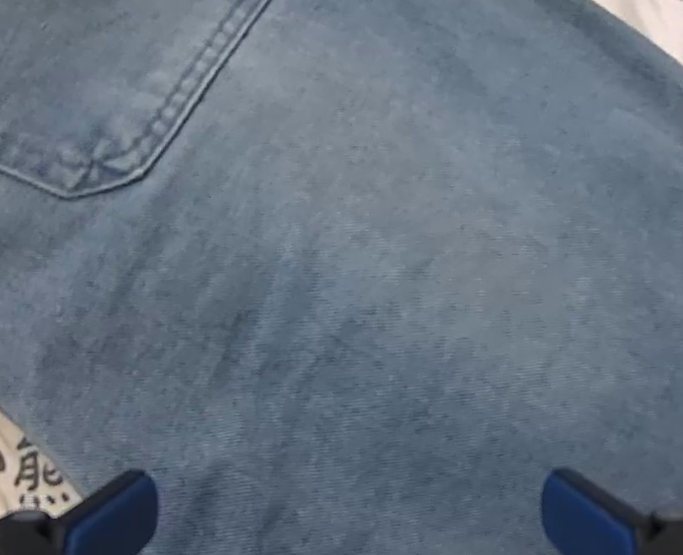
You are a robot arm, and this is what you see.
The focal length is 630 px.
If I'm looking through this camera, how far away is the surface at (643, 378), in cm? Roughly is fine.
Maybe 23 cm.
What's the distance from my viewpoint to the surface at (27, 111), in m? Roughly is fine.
0.20 m, roughly.
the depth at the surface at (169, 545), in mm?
Depth: 185 mm.
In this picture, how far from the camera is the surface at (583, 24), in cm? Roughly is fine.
27 cm from the camera.
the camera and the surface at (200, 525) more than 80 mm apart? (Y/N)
Y
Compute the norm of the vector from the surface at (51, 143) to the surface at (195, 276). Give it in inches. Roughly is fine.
Estimated: 3 in.
